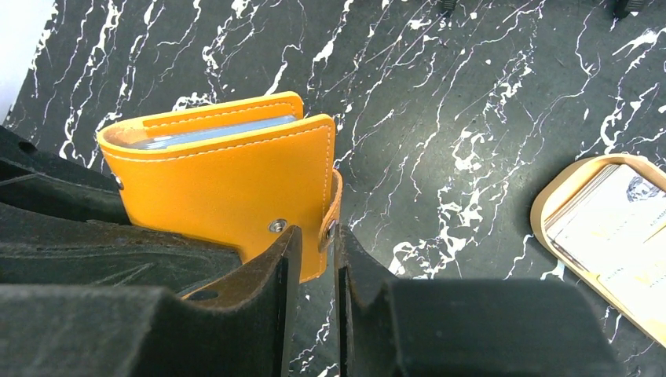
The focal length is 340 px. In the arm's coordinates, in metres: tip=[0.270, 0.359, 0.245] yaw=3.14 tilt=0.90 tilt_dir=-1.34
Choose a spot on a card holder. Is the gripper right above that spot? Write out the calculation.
Card holder: pixel (223, 188)
Going straight down, the gripper lands at: (318, 230)
Error right in the picture: about -0.024 m
Error up in the picture: about 0.019 m
Picture right, in the arm's axes = (cos(yaw), sin(yaw)) = (cos(3.14), sin(3.14)) = (-1.000, 0.002)
Picture up, in the arm's axes = (-sin(yaw), cos(yaw)) = (-0.002, -1.000)
Move = error right * picture right + error up * picture up = -0.024 * (-1.000, 0.002) + 0.019 * (-0.002, -1.000) = (0.024, -0.019) m
Target = tip + move = (0.270, 0.359) + (0.024, -0.019) = (0.294, 0.340) m
Length of the move = sqrt(0.024^2 + (-0.019)^2) = 0.031 m
Lined up (within 0.02 m)? 0.031 >= 0.02, so no
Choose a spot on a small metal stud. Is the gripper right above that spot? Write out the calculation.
Small metal stud: pixel (278, 224)
Going straight down, the gripper lands at: (318, 230)
Error right in the picture: about -0.014 m
Error up in the picture: about 0.004 m
Picture right, in the arm's axes = (cos(yaw), sin(yaw)) = (cos(3.14), sin(3.14)) = (-1.000, 0.002)
Picture up, in the arm's axes = (-sin(yaw), cos(yaw)) = (-0.002, -1.000)
Move = error right * picture right + error up * picture up = -0.014 * (-1.000, 0.002) + 0.004 * (-0.002, -1.000) = (0.014, -0.004) m
Target = tip + move = (0.270, 0.359) + (0.014, -0.004) = (0.284, 0.355) m
Length of the move = sqrt(0.014^2 + (-0.004)^2) = 0.015 m
Lined up (within 0.02 m)? 0.015 < 0.02, so yes
